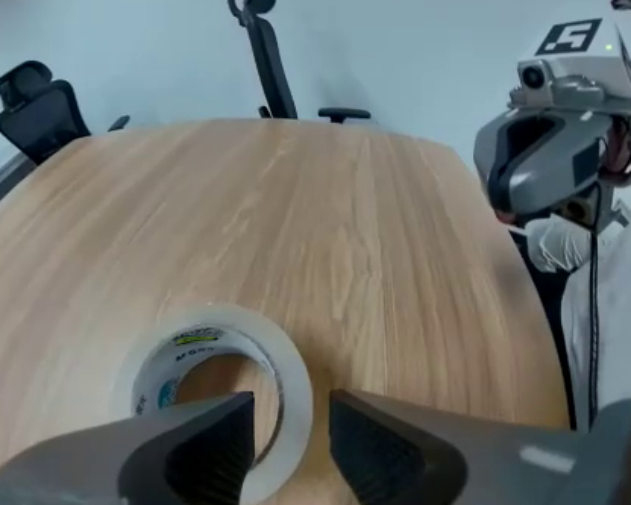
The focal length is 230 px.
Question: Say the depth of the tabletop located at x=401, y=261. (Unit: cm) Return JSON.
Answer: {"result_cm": 23.4}

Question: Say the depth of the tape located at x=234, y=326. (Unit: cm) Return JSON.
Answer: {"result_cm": 12.4}

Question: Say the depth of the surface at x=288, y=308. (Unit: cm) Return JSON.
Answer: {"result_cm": 18.3}

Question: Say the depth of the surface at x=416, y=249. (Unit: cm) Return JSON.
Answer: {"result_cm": 24.9}

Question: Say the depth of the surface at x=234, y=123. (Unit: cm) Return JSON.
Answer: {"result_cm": 50.7}

